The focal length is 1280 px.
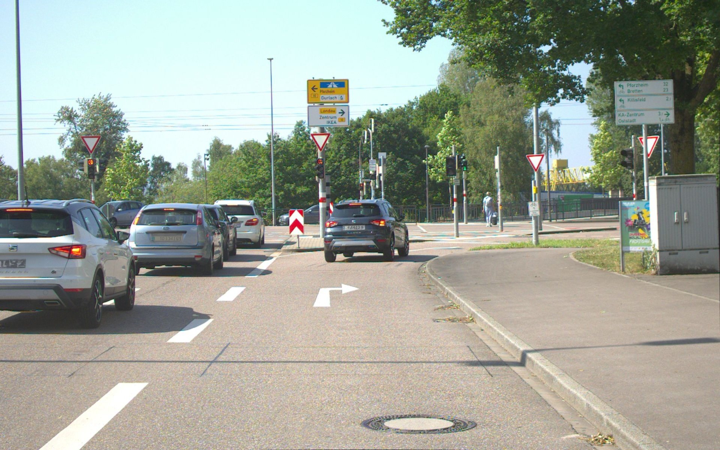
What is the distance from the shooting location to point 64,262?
574 inches

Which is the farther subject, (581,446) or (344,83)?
(344,83)

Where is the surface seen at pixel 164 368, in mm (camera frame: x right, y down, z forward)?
(-1775, 1352, 11826)

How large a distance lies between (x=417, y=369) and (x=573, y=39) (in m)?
15.2

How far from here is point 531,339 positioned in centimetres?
1328

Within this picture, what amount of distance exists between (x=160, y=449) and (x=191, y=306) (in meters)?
10.7

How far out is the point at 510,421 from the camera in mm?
8986

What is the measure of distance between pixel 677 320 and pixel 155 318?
261 inches

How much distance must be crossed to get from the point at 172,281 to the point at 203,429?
15542 millimetres

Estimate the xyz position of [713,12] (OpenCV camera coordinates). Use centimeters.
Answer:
(614, -357, 2215)

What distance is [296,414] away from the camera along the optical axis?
30.7ft

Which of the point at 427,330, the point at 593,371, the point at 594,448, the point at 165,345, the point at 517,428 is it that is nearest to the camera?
the point at 594,448

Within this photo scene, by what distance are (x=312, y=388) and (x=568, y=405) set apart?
2.17 meters

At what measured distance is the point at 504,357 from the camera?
12.7 meters

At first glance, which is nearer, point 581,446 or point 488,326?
point 581,446

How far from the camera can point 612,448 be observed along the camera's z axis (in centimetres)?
799

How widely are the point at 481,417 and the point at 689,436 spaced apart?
1.91m

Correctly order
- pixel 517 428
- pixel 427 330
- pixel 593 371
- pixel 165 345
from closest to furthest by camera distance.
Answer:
pixel 517 428 → pixel 593 371 → pixel 165 345 → pixel 427 330

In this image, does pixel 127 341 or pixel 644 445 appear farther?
pixel 127 341

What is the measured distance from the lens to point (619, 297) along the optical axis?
57.5ft

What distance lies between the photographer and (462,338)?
14.5 m

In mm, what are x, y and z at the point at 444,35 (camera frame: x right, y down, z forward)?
(1703, -3584, 25103)

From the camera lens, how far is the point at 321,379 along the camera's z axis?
1105cm
